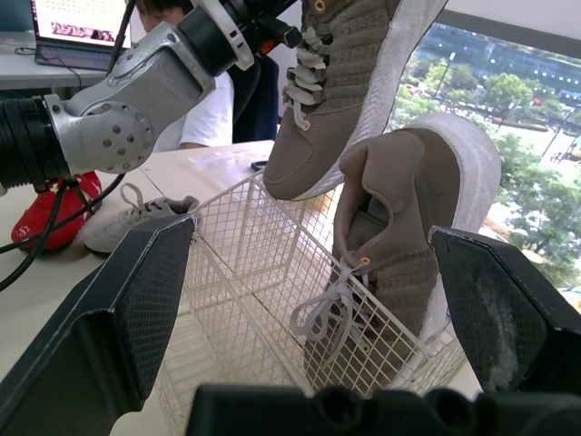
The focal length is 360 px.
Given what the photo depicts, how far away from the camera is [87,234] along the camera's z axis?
1.472ft

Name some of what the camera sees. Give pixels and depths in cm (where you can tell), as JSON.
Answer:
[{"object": "small grey shoe", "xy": [137, 222]}, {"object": "laptop", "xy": [77, 27], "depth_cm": 102.7}]

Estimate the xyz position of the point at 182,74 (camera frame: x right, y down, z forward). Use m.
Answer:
(-0.078, -0.105, 0.258)

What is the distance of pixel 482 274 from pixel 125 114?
0.25m

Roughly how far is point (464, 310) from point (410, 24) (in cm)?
20.6

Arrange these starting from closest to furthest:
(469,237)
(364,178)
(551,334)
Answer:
(551,334) < (469,237) < (364,178)

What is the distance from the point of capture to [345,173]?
22.9 cm

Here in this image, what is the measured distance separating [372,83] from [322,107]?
3.8 cm

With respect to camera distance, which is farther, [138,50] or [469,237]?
[138,50]

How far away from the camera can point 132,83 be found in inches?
9.59

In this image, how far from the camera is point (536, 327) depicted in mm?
61

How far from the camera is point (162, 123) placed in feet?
0.89

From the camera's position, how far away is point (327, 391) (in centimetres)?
4.7

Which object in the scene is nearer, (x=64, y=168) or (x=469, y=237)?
(x=469, y=237)

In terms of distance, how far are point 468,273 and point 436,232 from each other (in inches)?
0.82

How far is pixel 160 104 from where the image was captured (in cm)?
26.0

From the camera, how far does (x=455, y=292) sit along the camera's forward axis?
0.09 m

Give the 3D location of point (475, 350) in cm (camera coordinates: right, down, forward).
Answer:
(4.1, 3.0, 7.8)
